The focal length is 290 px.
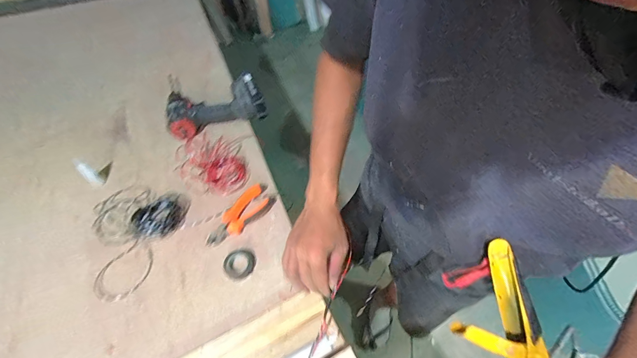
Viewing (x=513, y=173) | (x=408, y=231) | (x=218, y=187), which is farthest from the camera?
(x=218, y=187)

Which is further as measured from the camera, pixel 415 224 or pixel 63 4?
pixel 63 4

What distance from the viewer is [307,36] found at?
100.11 inches

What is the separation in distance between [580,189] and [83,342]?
0.706 m

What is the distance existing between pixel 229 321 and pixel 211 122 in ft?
1.638

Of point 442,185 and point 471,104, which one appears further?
point 442,185

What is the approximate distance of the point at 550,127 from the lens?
8.07 inches

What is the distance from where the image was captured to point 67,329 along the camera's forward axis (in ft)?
1.651

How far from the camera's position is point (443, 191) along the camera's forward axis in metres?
0.331

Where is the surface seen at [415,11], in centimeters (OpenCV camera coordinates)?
(7.6, -13.1, 22.8)

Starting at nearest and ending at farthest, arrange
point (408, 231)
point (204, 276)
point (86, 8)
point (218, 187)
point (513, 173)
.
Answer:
point (513, 173), point (408, 231), point (204, 276), point (218, 187), point (86, 8)

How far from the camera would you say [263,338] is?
47.8 cm

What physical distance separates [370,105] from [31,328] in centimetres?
66.7

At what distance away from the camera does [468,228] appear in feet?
1.127

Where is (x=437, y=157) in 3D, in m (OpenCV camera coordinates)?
(0.126, -0.022, 0.309)

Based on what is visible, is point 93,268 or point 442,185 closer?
point 442,185

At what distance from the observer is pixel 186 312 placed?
513mm

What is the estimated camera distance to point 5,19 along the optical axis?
1.120 meters

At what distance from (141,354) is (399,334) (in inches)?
42.90

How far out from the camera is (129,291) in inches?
21.04

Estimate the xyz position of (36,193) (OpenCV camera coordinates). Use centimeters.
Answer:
(-66.3, 3.4, 68.6)

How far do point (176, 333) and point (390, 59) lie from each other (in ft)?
1.752

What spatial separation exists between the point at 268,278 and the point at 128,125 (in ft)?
2.389
